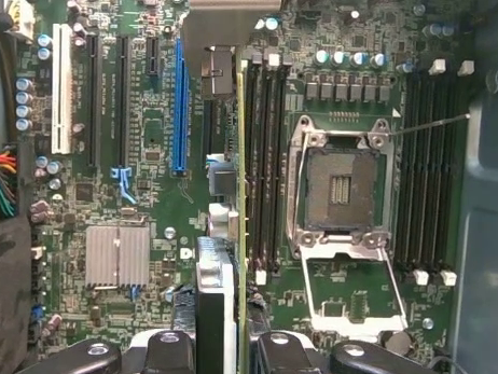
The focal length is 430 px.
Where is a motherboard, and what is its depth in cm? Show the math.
Pixel: (354, 57)
Edges: (35, 160), (460, 166)
Span in pixels = √((460 - 35)² + (166 - 160)²) = 425 px
Actual span ≈ 30.4 cm
Distance = focal length × actual span / span in pixels = 430 × 30.4 / 425 = 30.8 cm
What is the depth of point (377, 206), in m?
0.308
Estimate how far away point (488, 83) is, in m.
0.288
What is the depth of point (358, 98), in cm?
29.6
